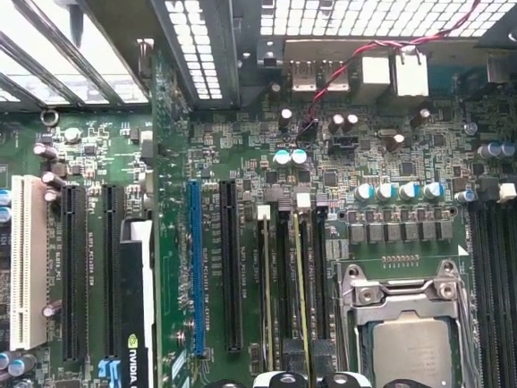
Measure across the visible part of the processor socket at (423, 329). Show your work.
Real span ≈ 7.4 cm
Edges: (341, 331), (469, 329)
Span in the image = √((469 - 341)² + (331 - 329)²) = 128 px
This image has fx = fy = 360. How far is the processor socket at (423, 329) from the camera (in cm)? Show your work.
Distance from the camera = focal length × real span / span in the image = 360 × 7.4 / 128 = 20.8 cm
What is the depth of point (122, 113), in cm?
19.6
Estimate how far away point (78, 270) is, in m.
0.184
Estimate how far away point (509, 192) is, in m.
0.192
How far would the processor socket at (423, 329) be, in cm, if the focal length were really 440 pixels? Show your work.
Distance from the camera = focal length × real span / span in the image = 440 × 7.4 / 128 = 25.4 cm
